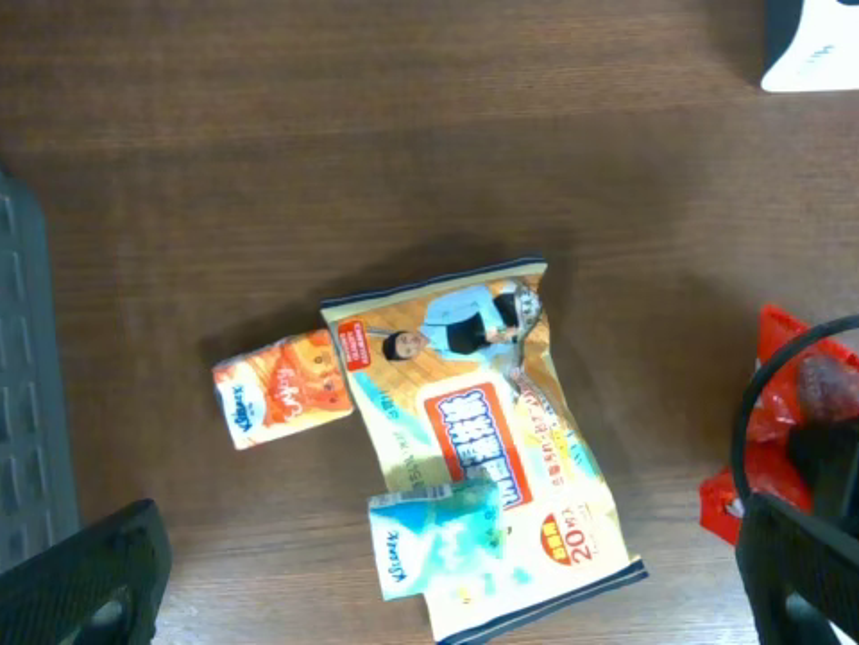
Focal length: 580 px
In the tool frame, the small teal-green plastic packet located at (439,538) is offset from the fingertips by 9 mm to the left, 172 mm down and 162 mm forward.
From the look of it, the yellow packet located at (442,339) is 331 mm from the camera.
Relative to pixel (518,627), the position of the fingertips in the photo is higher.
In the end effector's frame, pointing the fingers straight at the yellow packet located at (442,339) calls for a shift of 8 mm to the left and 81 mm down.
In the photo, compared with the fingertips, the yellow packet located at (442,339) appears higher.
